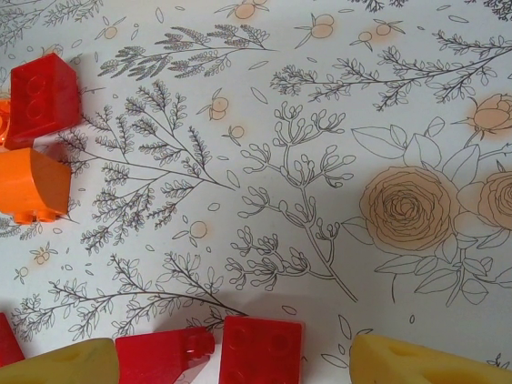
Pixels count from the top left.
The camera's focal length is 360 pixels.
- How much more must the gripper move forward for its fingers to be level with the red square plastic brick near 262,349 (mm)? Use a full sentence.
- Looking down the gripper's axis, the fingertips are behind the red square plastic brick near 262,349 by 34 mm.
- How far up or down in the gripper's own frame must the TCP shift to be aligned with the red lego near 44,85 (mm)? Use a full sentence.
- For the arm to point straight at the red lego near 44,85, its up/down shift in the tool frame is 55 mm up.
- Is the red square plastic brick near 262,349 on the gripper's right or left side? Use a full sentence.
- From the hand's current position, the red square plastic brick near 262,349 is to the right.
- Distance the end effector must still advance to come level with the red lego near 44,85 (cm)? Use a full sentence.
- Only counting the approach direction, the red lego near 44,85 is forward of the fingertip plane by 14.7 cm.
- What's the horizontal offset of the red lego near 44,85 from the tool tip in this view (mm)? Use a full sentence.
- Compared with the fingertips, the red lego near 44,85 sits off to the side by 107 mm to the left.
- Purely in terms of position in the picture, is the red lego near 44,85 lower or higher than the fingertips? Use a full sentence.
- The red lego near 44,85 is higher in the picture.
